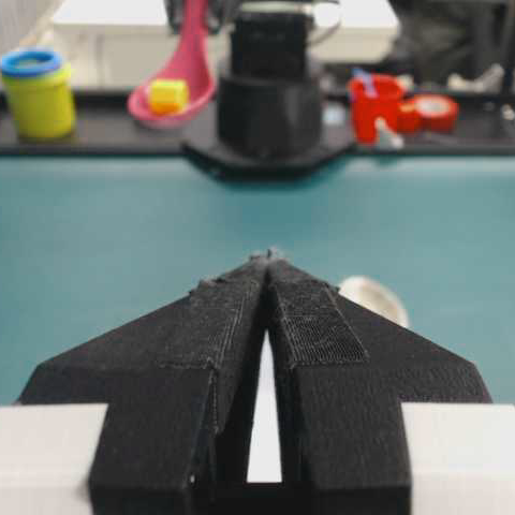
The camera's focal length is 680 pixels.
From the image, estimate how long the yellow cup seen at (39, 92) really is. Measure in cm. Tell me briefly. Around 10.1 cm, longest side.
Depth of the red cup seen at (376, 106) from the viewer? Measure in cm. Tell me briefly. The red cup seen at (376, 106) sits about 76.1 cm away.
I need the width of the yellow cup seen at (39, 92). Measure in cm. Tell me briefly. 6.7 cm, roughly.
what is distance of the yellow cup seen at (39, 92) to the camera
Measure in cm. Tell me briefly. The depth is 70.8 cm.
